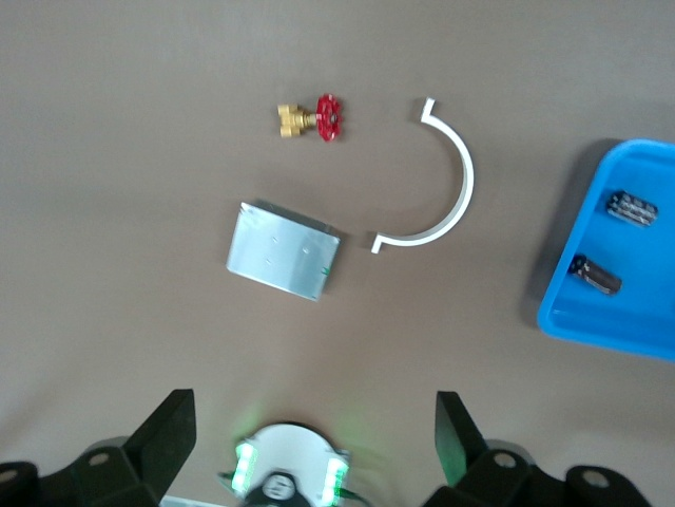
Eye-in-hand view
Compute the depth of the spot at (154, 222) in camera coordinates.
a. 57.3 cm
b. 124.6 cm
a.
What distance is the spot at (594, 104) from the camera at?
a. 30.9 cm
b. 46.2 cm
b.
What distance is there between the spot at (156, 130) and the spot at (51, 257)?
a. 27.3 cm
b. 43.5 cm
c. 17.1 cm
a.
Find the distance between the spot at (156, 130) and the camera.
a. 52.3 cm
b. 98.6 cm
a.
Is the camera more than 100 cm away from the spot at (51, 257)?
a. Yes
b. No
b.
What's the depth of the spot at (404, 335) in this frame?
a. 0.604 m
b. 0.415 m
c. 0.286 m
a.
